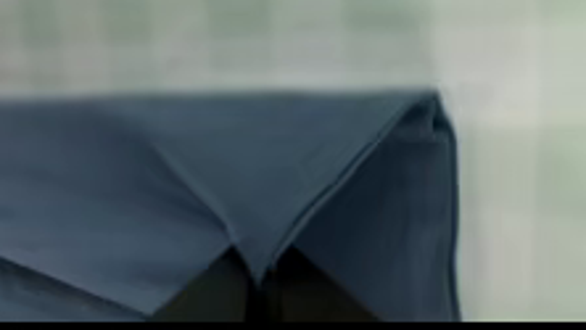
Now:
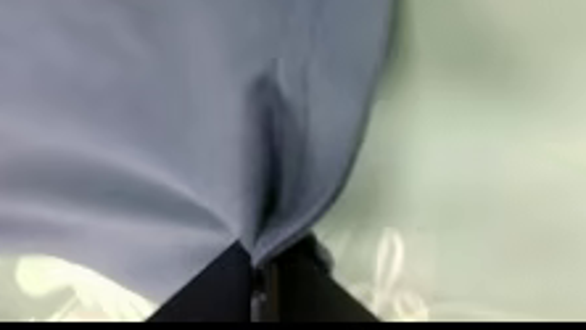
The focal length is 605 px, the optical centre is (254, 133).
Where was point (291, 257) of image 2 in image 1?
on the gripper
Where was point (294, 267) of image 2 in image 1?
on the gripper
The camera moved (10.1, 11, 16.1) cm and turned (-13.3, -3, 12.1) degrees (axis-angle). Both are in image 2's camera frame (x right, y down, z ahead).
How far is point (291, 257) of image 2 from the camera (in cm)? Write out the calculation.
Match in image 1: it moves with the camera, so can't triangulate
Depth: about 17.4 cm
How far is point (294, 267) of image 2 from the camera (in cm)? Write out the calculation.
Match in image 1: it moves with the camera, so can't triangulate
Depth: about 16.5 cm
